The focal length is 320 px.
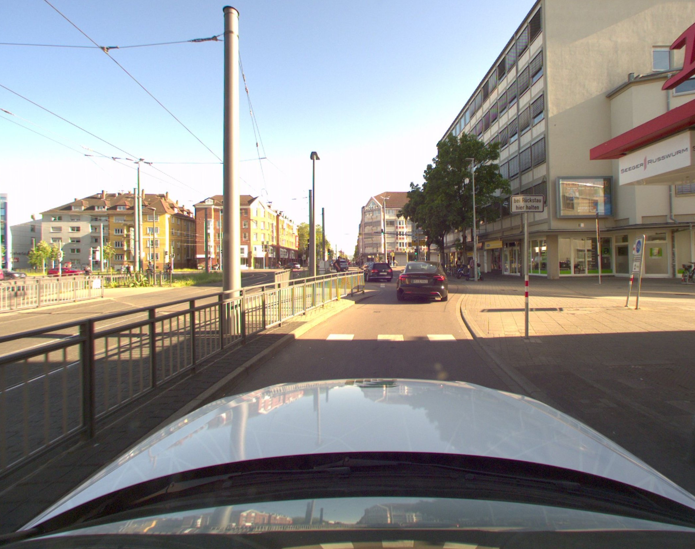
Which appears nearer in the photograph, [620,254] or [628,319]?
[628,319]

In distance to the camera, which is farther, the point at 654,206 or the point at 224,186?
the point at 654,206

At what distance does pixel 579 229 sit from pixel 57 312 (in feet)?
82.6

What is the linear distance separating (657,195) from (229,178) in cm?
2503

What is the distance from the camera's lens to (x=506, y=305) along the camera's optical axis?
10059 mm

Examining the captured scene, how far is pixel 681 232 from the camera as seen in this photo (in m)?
18.3

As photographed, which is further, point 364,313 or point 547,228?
point 547,228

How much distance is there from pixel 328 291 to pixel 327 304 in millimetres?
520

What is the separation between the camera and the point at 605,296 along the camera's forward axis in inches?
487

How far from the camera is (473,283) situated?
20.1 m

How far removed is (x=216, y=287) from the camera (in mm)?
20006

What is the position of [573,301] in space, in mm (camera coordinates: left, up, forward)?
(-8014, -922, 10910)

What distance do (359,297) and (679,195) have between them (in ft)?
70.4

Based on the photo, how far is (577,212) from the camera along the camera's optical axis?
20.4 meters

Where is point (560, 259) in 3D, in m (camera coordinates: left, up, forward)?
(-15.77, 1.10, 22.69)

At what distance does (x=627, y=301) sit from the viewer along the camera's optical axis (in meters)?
10.9

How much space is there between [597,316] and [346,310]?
663 centimetres

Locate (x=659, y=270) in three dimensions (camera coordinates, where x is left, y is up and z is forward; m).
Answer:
(-19.45, 0.25, 18.79)

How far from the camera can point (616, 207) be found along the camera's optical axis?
67.4 feet

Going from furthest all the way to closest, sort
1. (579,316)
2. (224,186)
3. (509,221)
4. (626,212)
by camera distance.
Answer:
(509,221) > (626,212) > (579,316) > (224,186)

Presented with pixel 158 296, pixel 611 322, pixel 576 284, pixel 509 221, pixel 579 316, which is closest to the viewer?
pixel 611 322

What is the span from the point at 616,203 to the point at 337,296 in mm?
21666

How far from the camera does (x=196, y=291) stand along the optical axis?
1728cm
